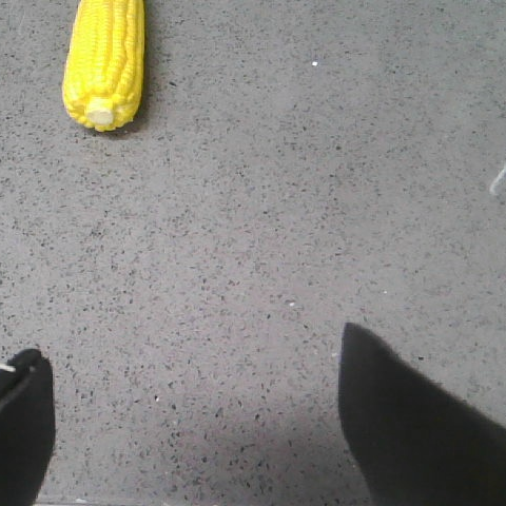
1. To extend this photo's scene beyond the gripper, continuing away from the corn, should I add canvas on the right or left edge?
Right
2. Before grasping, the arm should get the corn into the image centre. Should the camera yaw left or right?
Left
